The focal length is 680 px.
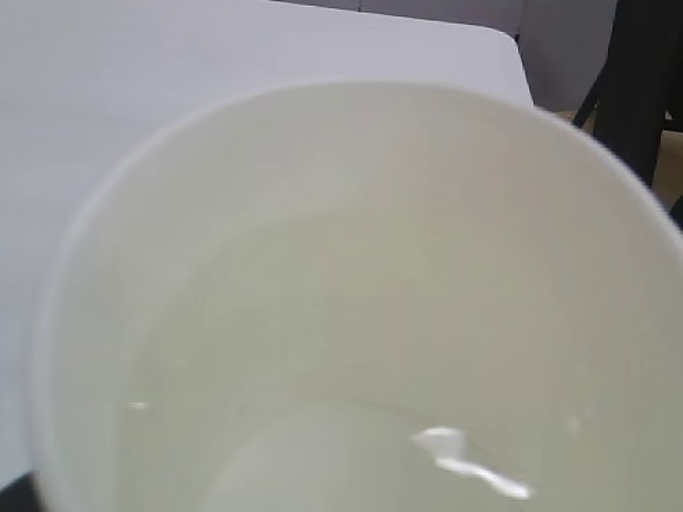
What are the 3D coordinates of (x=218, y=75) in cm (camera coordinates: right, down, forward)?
(-9.0, -13.2, 49.4)

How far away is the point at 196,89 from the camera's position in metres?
0.475

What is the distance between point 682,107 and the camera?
1267mm

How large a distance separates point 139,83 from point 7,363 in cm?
25.4

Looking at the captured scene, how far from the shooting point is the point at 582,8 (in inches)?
68.45

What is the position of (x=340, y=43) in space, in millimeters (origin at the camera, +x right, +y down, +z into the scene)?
(-1, -177, 559)

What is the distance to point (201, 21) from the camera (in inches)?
22.30

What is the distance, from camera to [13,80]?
1.511 ft

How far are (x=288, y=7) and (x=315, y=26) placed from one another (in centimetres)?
4.6

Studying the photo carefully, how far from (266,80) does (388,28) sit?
15.3 centimetres

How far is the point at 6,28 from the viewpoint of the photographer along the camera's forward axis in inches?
20.53

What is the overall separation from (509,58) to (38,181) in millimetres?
380

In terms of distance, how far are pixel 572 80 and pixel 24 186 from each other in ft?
5.816

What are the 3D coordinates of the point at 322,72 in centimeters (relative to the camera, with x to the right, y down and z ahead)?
(-1.5, -14.0, 51.6)

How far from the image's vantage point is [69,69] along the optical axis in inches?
18.90

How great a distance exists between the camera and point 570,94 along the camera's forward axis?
1.910m

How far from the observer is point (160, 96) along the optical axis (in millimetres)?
463
